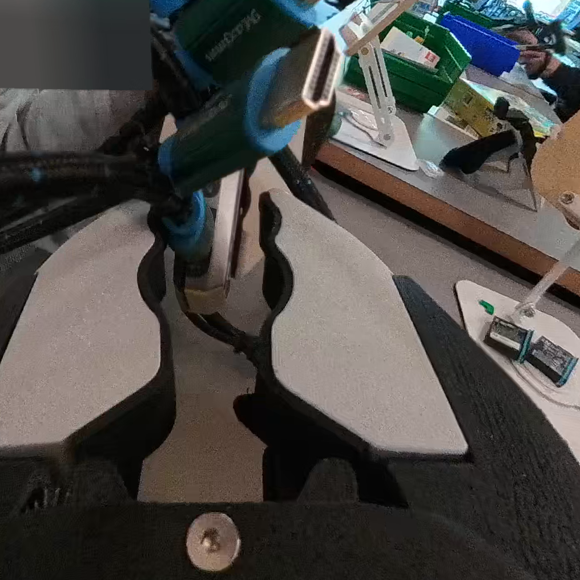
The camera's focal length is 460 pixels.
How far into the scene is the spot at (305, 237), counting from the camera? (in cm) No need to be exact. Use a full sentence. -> From the viewpoint of this photo, the spot at (305, 237) is 11cm away.
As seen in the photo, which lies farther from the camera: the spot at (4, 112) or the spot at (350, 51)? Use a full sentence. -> Of the two, the spot at (4, 112) and the spot at (350, 51), the farther is the spot at (350, 51).
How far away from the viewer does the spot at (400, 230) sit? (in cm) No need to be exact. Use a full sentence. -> In camera coordinates, the spot at (400, 230) has a depth of 67cm.
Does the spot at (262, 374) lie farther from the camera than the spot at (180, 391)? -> no
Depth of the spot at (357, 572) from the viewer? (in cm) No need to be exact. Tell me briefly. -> The spot at (357, 572) lies at roughly 5cm from the camera.
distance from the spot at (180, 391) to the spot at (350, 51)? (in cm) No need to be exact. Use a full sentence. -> The segment joining the spot at (180, 391) and the spot at (350, 51) has a length of 46cm.
